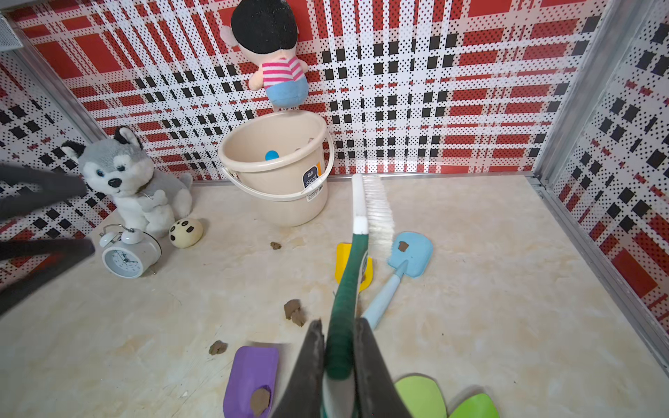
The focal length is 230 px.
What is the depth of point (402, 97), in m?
0.544
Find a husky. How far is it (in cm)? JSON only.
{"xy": [126, 181], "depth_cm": 47.2}
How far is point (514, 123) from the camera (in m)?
0.535
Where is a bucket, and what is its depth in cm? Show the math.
Pixel: (290, 206)
Edge pixels: (264, 115), (299, 225)
Apparent size = sqrt((299 - 264)^2 + (225 - 115)^2) = 115 px
True size ≈ 25.0 cm
Depth = focal length * true size / apparent size = 230 * 25.0 / 115 = 50.0 cm
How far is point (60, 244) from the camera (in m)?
0.171
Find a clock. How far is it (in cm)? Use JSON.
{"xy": [126, 256], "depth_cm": 45.8}
